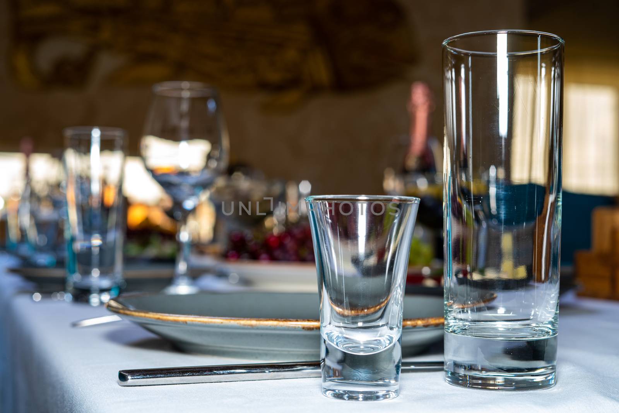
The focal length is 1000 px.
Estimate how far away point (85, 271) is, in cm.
88.1
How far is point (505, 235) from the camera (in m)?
0.513
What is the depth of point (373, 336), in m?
0.497
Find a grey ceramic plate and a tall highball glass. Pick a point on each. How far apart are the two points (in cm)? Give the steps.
Grey ceramic plate: at (260, 321), depth ≈ 55.2 cm
Tall highball glass: at (502, 208), depth ≈ 51.4 cm
Difference across the image ≈ 14.0 cm
Depth difference = 55.2 − 51.4 = 3.8 cm
Straight-line distance = √(difference across the image² + depth difference²) = √(14.0² + 3.8²) = 14.5 cm
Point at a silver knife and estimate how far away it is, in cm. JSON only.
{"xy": [240, 371], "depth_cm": 52.8}
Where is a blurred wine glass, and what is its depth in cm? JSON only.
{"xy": [184, 156], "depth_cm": 96.6}
